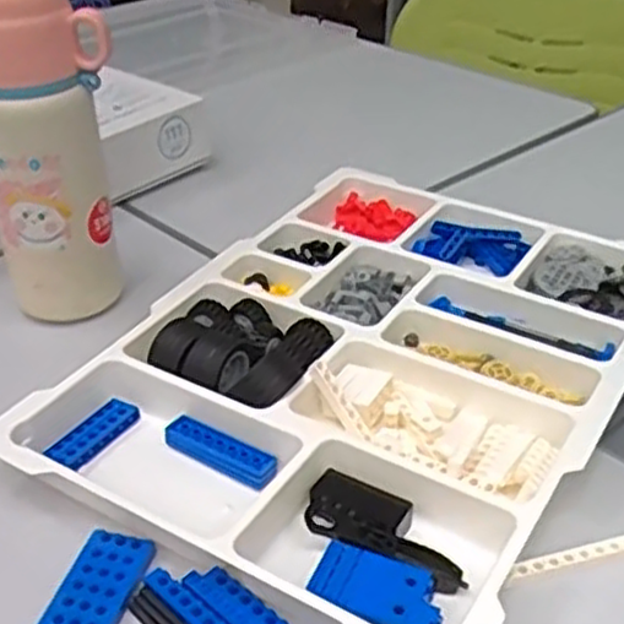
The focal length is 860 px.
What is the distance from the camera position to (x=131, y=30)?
42.98 inches

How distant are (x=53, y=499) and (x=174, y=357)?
10.2 centimetres

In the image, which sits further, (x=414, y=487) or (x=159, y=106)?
(x=159, y=106)

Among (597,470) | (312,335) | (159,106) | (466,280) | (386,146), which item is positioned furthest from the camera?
(386,146)

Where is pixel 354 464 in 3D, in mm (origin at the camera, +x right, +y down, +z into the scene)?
(22, 77, 434)

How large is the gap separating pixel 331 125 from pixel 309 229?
572mm

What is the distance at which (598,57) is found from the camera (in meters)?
1.160

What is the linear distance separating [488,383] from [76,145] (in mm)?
274

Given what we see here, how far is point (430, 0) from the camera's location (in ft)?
3.871

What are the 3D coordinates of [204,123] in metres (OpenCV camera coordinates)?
(-0.093, -0.162, 0.748)

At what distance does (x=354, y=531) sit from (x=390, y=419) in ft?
0.285

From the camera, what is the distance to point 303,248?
24.09 inches

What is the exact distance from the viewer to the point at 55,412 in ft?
1.485

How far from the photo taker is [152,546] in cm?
40.3

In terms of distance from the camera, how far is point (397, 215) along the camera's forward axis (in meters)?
0.663

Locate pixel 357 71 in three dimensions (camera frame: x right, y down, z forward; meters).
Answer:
(0.058, -0.310, 1.135)

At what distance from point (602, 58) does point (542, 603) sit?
37.32 inches

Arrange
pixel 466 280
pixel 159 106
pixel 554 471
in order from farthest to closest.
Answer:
pixel 159 106
pixel 466 280
pixel 554 471

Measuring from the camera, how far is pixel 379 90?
3.866 ft

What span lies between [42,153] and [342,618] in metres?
0.306

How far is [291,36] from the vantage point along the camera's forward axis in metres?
1.061

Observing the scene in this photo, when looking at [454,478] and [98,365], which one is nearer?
[454,478]
